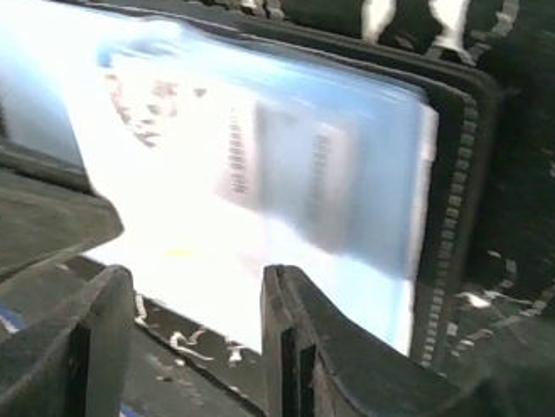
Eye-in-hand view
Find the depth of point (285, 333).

4.4 inches.

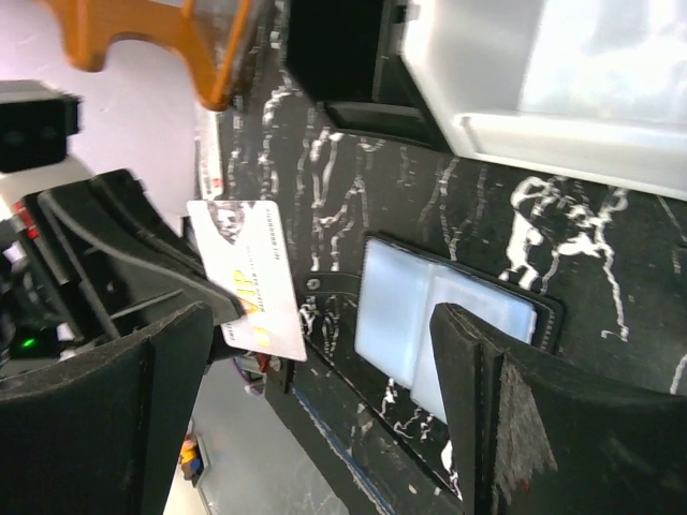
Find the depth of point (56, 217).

8.7 inches.

